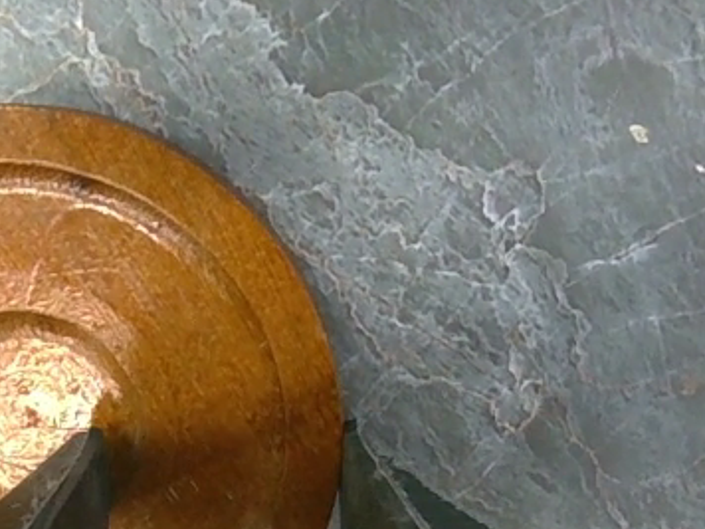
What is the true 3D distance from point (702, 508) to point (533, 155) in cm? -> 7.1
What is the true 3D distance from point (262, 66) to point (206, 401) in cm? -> 5.6
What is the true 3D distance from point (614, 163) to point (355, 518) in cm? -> 7.2
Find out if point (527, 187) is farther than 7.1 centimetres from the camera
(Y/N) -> Y
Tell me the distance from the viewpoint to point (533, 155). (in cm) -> 14.8
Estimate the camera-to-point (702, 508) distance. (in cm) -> 16.1
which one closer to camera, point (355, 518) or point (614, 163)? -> point (355, 518)
